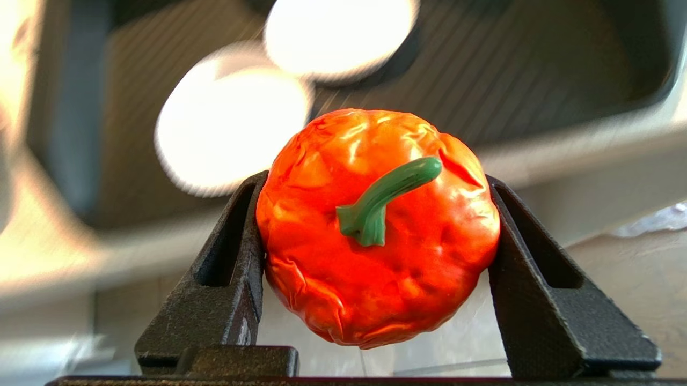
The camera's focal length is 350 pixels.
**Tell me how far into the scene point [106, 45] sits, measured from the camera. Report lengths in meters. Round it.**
0.34 m

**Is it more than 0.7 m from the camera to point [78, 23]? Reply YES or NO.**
NO

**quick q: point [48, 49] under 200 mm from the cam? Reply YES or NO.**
NO

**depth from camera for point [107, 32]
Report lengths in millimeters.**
345 mm

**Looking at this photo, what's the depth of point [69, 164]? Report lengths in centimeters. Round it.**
29 cm

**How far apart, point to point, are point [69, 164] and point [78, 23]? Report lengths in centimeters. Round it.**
14 cm

